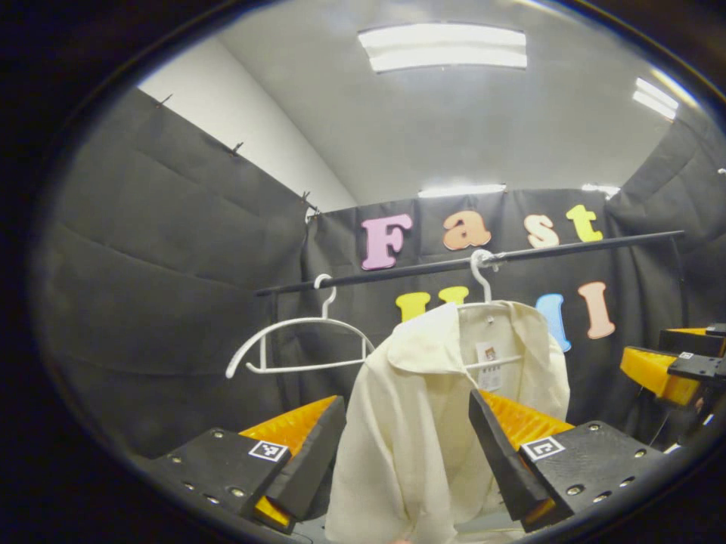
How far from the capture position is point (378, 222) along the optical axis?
4.341 ft

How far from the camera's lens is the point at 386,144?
84.36 inches

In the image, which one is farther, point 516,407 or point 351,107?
point 351,107

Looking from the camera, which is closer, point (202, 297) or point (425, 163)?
point (202, 297)

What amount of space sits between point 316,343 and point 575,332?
1.253 metres

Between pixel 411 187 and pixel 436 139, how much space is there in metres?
0.849

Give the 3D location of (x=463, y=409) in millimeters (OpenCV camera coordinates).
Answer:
(117, 199, 238)

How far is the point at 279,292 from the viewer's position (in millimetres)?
554

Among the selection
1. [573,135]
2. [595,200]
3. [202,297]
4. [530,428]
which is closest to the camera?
[530,428]

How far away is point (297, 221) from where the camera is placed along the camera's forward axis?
1412 mm

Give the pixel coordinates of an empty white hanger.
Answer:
(299, 344)

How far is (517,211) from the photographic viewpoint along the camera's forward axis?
1094 mm

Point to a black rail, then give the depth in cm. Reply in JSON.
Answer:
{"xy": [571, 248], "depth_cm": 28.8}

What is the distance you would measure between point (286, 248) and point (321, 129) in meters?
1.657

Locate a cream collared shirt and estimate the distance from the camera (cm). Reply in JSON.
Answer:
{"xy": [420, 423], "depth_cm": 22.2}

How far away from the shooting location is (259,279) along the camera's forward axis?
1049 mm

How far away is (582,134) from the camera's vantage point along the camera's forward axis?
116.5 cm

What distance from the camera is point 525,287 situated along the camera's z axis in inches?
36.77

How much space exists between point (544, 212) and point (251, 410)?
182.1 centimetres

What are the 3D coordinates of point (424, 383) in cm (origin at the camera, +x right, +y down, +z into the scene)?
(6.6, 14.6, 24.4)
